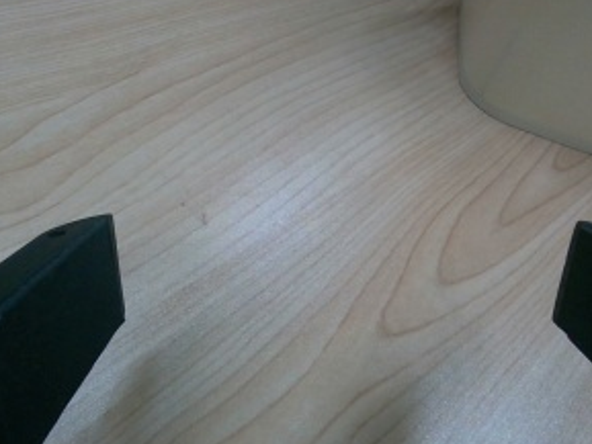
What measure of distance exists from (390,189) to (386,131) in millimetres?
31

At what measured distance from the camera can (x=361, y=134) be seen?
174mm

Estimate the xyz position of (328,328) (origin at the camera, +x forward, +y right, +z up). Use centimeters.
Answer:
(12.3, 0.9, -2.9)

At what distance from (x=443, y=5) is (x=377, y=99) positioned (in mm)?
113

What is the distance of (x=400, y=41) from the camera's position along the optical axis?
223 millimetres

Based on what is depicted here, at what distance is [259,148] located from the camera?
158 mm

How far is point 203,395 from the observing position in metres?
0.106

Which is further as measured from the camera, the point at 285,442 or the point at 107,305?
the point at 285,442

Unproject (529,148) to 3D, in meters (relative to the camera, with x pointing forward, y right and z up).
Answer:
(0.190, 0.100, 0.032)

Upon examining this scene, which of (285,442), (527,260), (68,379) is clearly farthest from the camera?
(527,260)

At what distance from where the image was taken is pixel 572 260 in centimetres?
8.7

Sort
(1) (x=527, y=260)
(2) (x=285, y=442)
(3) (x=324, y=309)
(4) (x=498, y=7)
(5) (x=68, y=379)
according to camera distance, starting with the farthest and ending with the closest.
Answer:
(4) (x=498, y=7)
(1) (x=527, y=260)
(3) (x=324, y=309)
(2) (x=285, y=442)
(5) (x=68, y=379)

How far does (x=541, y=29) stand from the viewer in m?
0.164

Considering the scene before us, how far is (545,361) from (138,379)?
0.113m

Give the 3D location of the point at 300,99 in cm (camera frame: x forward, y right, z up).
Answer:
(18.0, 0.2, 5.0)

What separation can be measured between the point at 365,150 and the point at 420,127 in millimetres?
32

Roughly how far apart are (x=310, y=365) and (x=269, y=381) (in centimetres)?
1.2

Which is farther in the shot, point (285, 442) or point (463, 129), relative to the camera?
point (463, 129)

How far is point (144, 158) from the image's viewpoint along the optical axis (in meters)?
0.146

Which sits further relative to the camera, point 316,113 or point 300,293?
point 316,113

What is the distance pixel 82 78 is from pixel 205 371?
11.8 cm

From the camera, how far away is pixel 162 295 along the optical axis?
11.9 cm

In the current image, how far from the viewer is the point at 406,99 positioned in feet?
0.637
